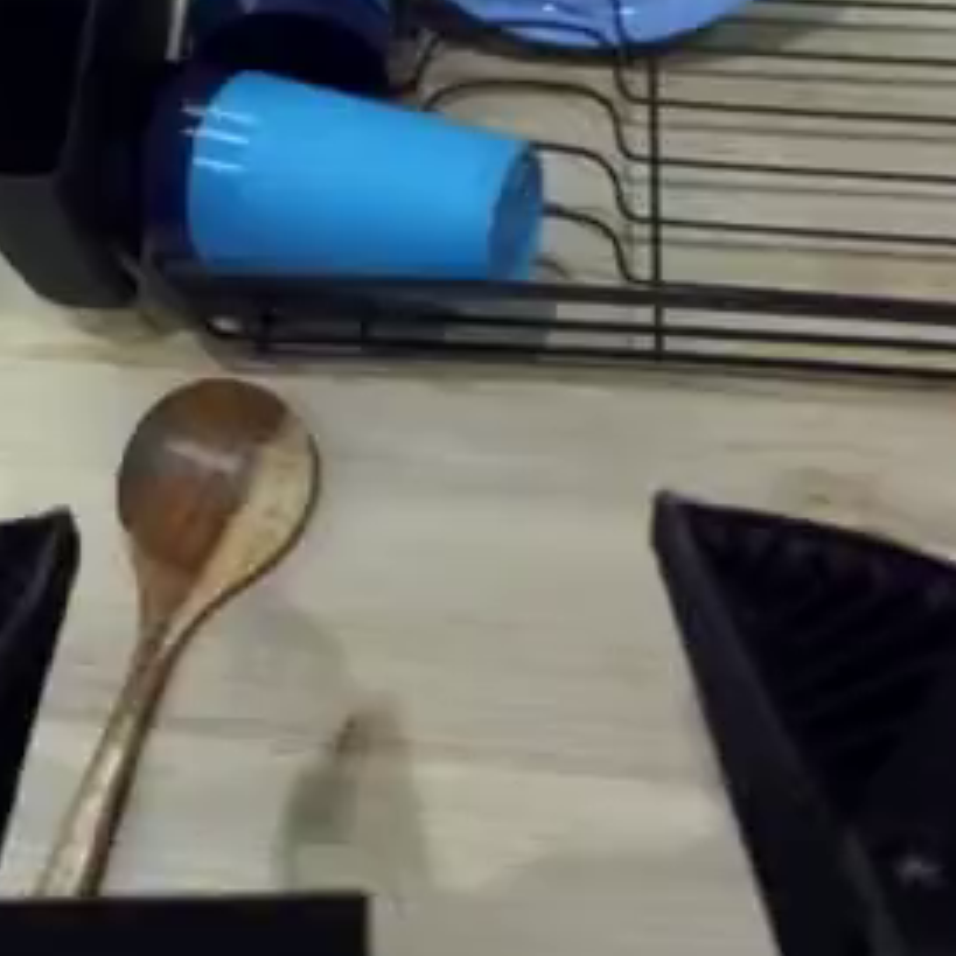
How long is the blue cup @ (313, 183) from one end to the other (cm)? 13 cm
More than 3 cm wide: is that true of the blue cup @ (313, 183)? Reply YES or NO. YES
Which one is farther, camera-wise: the blue cup @ (313, 183) or the rack @ (929, 183)? the rack
Let me check the distance from the spoon @ (218, 456) to the rack @ (929, 183). Report lengths in cm. 30 cm
Give me the depth of the spoon @ (218, 456). Report lengths in cm. 46 cm
